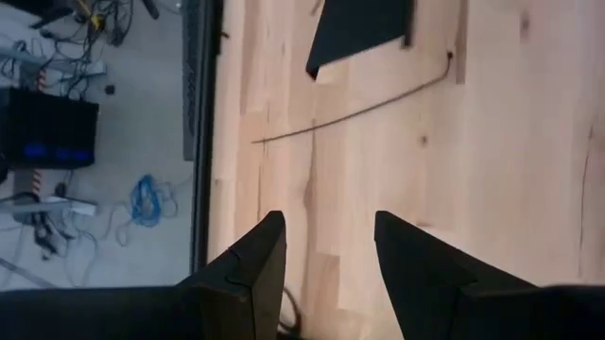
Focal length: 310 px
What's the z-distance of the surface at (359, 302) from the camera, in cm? 37.3 centimetres
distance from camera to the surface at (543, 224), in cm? 28.7 centimetres
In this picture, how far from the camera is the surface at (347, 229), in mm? 383 millimetres
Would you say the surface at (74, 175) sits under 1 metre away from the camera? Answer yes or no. no
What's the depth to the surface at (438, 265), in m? 0.066 metres
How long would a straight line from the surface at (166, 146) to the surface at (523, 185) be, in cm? 188.2 centimetres
